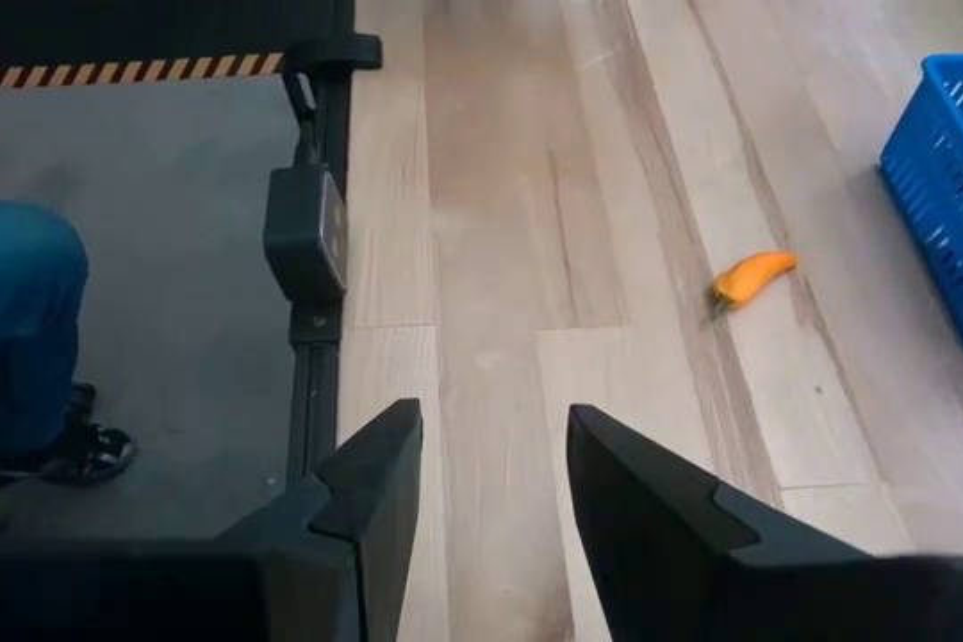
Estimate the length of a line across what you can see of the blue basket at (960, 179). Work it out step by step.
Physical size ≈ 12.3 cm
Edges: (946, 54), (946, 307)
Size in the image = 307 - 54 = 253 px
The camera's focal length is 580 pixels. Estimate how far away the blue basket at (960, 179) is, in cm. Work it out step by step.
Distance from the camera = focal length * physical size / size in the image = 580 * 12.3 / 253 = 28.2 cm
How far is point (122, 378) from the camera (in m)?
1.165
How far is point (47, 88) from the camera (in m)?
1.519
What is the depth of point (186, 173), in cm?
139.5
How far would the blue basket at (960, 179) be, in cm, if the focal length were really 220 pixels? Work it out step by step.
Distance from the camera = focal length * physical size / size in the image = 220 * 12.3 / 253 = 10.7 cm
